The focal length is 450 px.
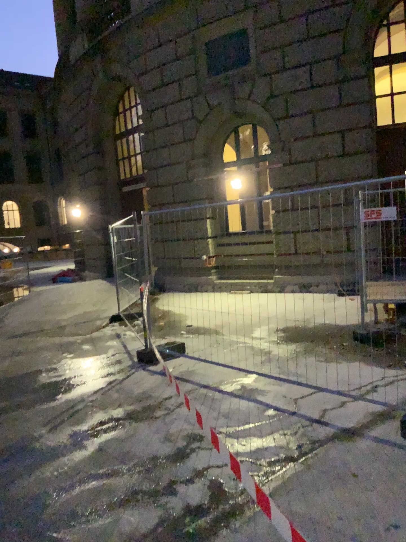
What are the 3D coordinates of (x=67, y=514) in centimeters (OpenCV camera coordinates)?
(-81, 150, 270)

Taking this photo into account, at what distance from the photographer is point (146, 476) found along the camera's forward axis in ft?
10.1

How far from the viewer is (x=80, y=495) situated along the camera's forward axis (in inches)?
114

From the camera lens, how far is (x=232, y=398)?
4348 mm

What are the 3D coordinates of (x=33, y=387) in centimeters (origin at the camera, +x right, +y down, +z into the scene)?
(-186, 135, 497)

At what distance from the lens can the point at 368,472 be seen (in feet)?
9.62

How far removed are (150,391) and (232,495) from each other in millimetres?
2013

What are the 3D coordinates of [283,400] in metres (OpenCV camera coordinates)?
(0.76, 1.27, 4.23)

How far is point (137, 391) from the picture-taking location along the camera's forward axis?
184 inches

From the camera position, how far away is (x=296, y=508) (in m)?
2.57

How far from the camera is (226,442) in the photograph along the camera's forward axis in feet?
11.4

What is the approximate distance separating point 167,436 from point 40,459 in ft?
3.20

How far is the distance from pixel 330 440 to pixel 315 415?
0.47m

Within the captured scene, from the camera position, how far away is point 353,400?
13.6 ft

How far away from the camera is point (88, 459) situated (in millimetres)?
3355
